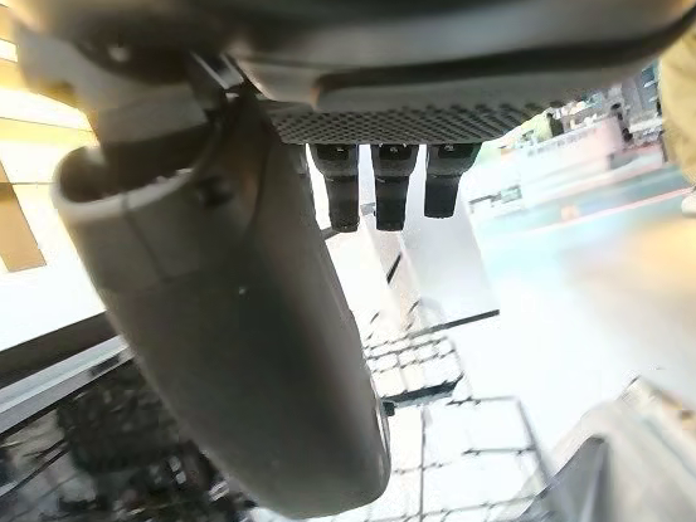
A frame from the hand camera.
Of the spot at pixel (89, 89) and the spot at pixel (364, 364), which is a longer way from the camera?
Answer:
My answer is the spot at pixel (364, 364).
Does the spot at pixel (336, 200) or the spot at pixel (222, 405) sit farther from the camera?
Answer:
The more distant is the spot at pixel (336, 200).
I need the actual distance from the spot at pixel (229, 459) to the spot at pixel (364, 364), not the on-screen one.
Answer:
Looks like 0.034 m.
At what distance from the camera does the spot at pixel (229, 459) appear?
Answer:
Close to 0.074 m.
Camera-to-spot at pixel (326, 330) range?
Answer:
Maybe 0.068 m.
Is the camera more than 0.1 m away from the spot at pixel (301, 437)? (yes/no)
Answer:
no
